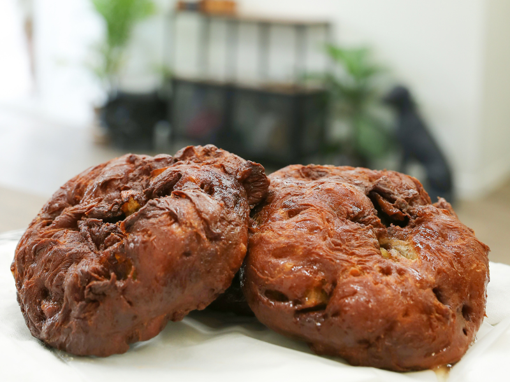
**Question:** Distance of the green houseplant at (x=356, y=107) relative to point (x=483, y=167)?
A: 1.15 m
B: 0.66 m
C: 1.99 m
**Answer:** B: 0.66 m

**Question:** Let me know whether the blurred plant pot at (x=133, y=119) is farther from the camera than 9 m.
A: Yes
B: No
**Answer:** B: No

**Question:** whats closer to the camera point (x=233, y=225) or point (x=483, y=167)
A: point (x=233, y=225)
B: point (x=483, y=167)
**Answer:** A: point (x=233, y=225)

